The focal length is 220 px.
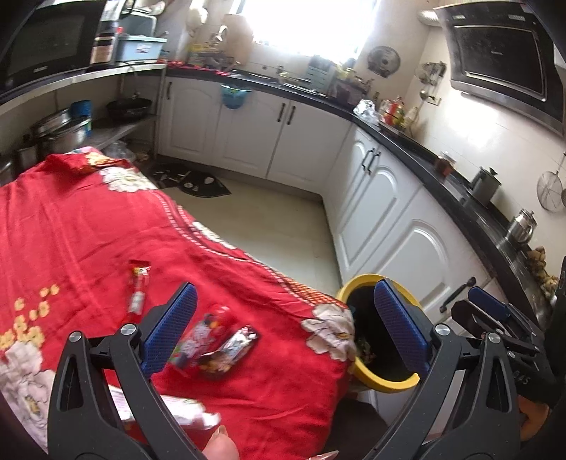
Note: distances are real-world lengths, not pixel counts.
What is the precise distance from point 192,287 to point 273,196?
148.7 centimetres

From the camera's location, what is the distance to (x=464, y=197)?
534 mm

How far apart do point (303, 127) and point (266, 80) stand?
0.47m

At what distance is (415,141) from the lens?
0.84 metres

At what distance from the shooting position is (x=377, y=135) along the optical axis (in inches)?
34.64

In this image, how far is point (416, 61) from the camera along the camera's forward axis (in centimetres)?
126.6

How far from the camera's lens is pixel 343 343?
258 millimetres

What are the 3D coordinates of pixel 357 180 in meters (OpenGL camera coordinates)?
(0.391, 0.233, -1.075)

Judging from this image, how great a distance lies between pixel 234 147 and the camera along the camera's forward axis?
137.4 cm

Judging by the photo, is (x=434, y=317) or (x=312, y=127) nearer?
(x=434, y=317)

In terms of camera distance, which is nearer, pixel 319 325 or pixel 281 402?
pixel 281 402

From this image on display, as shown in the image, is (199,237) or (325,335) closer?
(325,335)

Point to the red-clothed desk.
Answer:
(88, 226)

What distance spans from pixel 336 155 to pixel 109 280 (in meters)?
1.44

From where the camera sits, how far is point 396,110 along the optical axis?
1.30 m

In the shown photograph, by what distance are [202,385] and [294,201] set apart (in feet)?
4.87

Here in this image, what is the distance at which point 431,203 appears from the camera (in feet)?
1.79

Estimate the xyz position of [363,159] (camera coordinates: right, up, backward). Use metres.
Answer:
(0.419, 0.341, -1.038)
